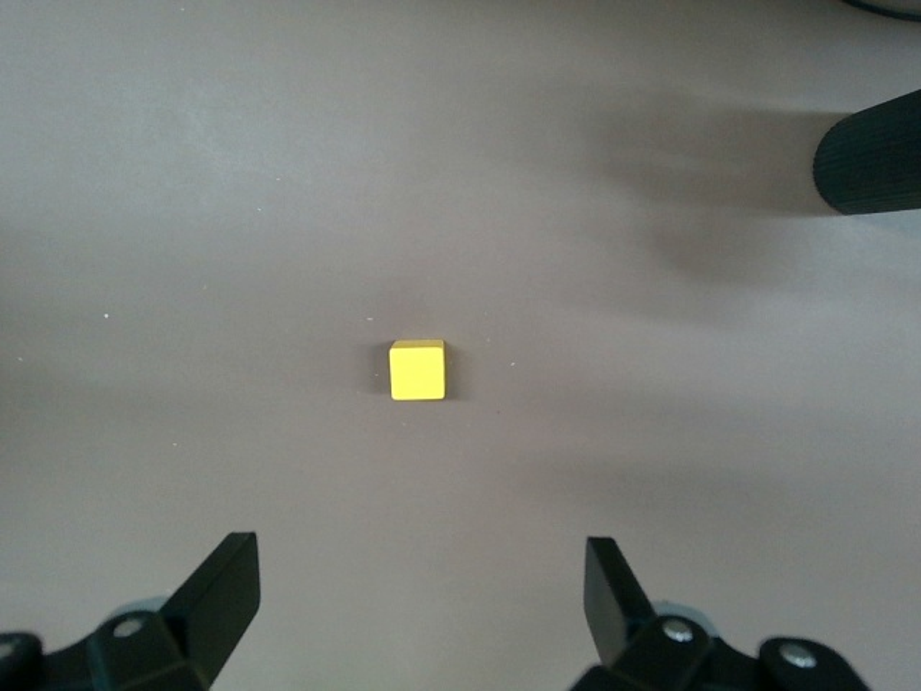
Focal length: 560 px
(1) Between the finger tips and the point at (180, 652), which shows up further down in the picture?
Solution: In the picture, the point at (180, 652) appears further down.
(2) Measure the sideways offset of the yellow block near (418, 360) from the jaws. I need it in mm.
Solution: Around 28 millimeters left.
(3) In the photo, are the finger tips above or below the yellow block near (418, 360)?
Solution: The finger tips appear below the yellow block near (418, 360) in the photo.
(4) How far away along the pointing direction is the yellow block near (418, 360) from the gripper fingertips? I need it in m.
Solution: 0.353 meters or so.
